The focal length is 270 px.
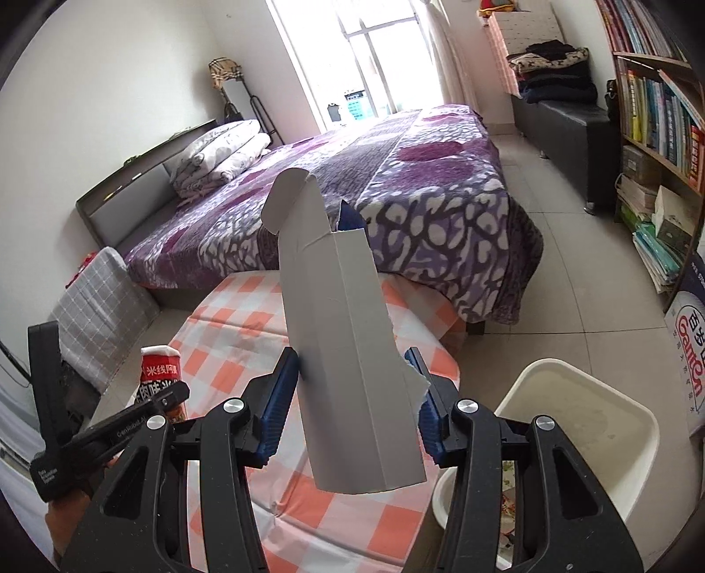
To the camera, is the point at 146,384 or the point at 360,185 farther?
the point at 360,185

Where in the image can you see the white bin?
(586, 423)

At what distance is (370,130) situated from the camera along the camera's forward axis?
3.875ft

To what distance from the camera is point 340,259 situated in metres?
0.113

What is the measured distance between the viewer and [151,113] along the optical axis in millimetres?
1387

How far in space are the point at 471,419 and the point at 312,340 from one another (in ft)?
0.225

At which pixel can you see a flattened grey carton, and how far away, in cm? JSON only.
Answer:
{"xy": [348, 353], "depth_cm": 9.7}

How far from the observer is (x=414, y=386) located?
92 millimetres

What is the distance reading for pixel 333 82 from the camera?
6.753ft

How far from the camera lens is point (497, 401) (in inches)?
18.33

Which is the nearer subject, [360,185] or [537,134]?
[360,185]

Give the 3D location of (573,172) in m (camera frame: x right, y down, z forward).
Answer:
(0.938, -0.493, 0.791)

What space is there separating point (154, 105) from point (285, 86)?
1.261 metres

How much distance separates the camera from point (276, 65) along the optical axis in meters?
1.887

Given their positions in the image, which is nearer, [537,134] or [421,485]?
[421,485]

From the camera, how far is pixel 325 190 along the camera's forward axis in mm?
618

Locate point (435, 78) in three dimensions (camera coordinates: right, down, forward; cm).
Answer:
(69.6, -177.2, 171.2)

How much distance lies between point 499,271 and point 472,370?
0.248m

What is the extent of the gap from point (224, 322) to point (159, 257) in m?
0.722
